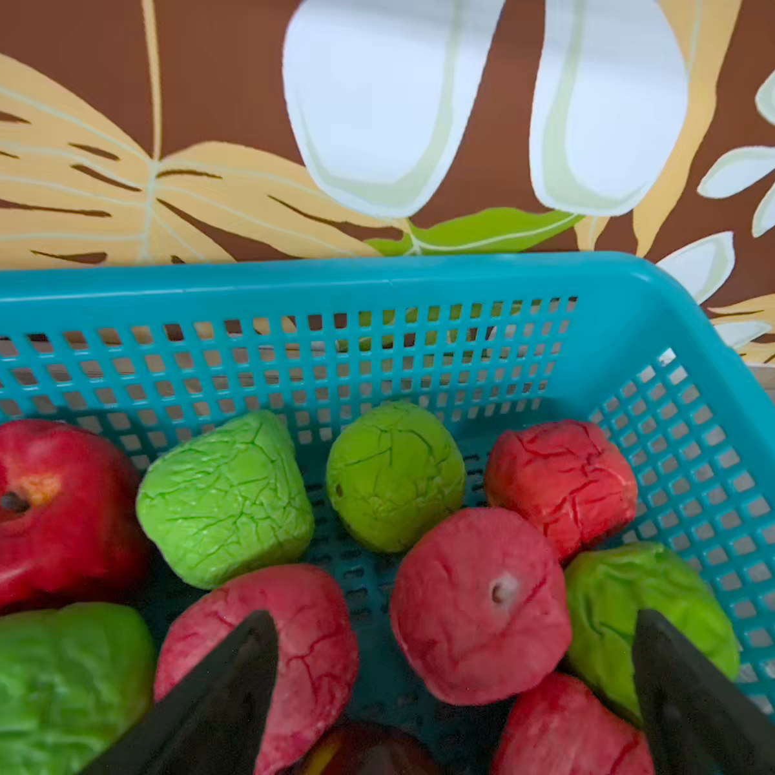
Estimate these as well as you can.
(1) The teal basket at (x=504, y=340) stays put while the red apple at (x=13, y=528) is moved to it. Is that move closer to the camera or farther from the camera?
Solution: farther
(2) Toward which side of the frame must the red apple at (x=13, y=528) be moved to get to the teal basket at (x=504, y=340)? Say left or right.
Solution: right
